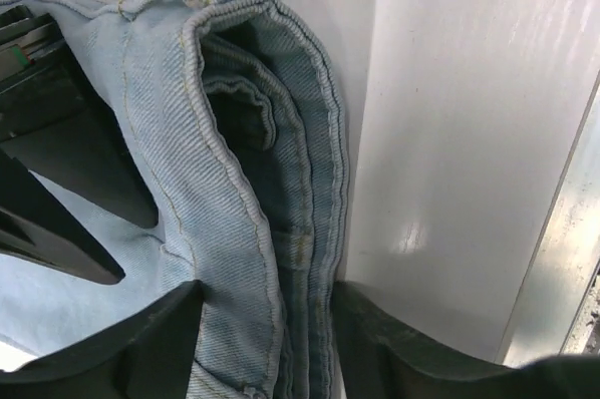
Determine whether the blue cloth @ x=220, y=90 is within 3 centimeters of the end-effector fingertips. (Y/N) N
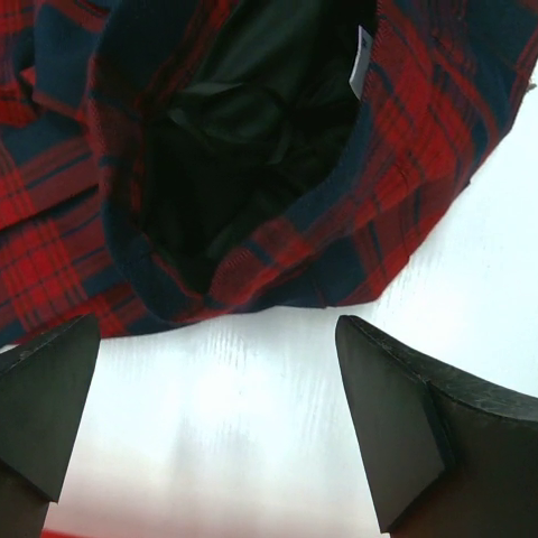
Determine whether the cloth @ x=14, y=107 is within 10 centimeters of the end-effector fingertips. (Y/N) N
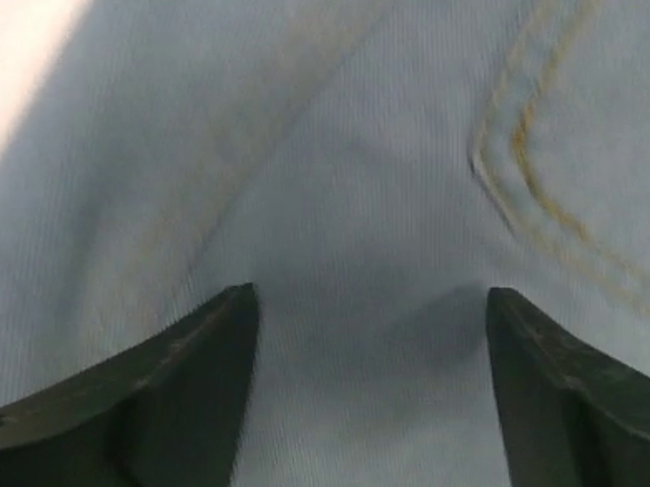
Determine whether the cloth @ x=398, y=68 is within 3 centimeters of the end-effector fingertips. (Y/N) N
